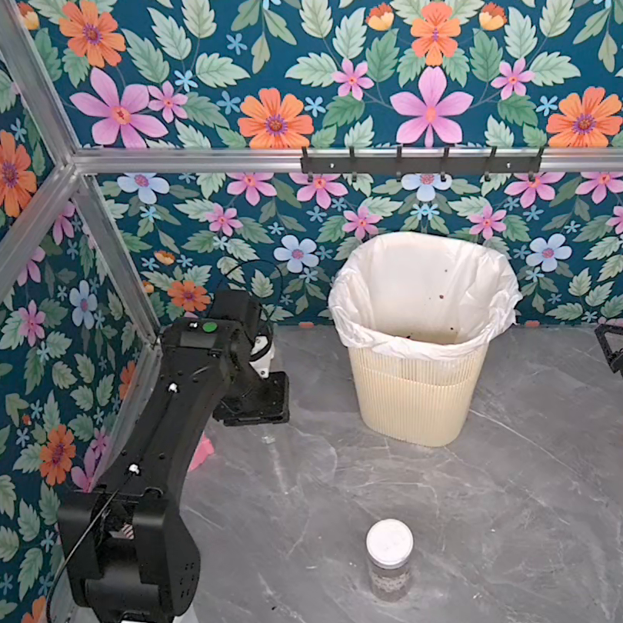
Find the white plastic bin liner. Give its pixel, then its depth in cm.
(411, 294), 98.7 cm
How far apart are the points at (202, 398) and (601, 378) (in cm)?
84.0
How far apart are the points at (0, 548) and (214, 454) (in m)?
0.338
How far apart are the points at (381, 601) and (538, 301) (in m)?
0.706
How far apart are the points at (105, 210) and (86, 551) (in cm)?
77.2
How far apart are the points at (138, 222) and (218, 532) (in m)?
0.591
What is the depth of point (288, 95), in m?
0.877
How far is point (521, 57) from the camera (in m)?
0.834
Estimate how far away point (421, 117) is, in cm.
90.6
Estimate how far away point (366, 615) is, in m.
0.853
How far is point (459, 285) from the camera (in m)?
0.975
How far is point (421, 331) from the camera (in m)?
1.027
